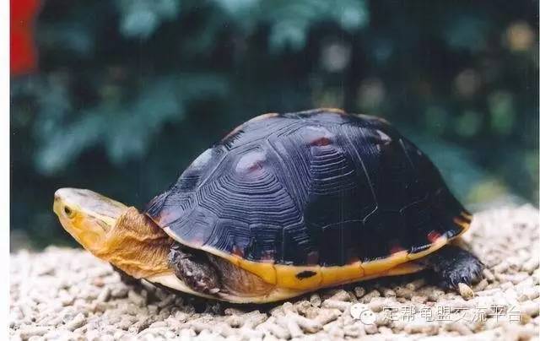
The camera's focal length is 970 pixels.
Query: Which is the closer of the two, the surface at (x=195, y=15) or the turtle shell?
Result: the turtle shell
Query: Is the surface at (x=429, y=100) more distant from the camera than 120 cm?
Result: no
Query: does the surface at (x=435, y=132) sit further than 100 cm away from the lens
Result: no
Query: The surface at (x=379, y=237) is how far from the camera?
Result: ~46.3 cm
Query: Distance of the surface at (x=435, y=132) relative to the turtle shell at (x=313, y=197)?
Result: ~21.7 cm
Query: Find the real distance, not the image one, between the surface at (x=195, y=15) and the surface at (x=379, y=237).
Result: ~19.2 cm
